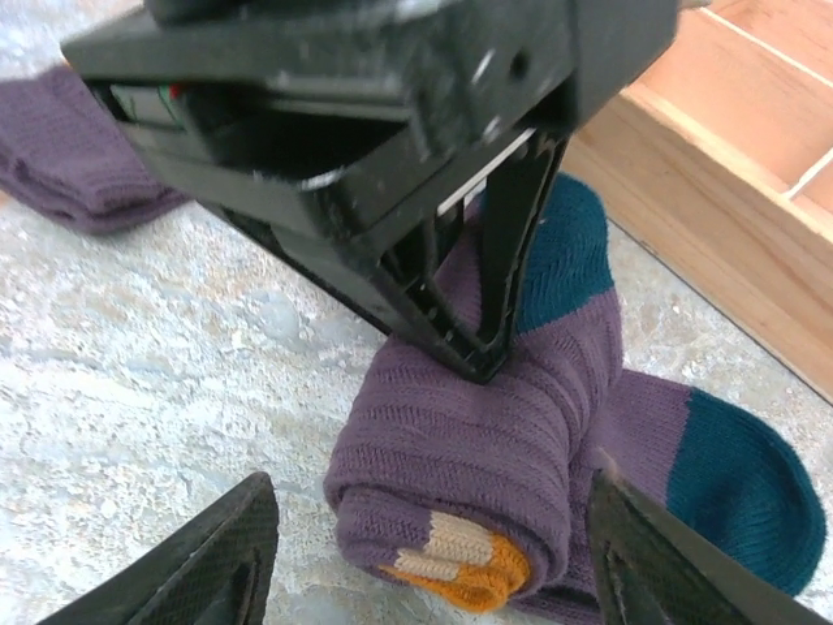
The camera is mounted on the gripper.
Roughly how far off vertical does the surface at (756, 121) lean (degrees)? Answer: 19
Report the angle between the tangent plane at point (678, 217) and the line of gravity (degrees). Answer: 1
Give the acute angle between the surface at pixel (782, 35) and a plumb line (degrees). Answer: 59
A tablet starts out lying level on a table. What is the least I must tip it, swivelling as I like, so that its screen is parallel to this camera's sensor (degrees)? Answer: 35
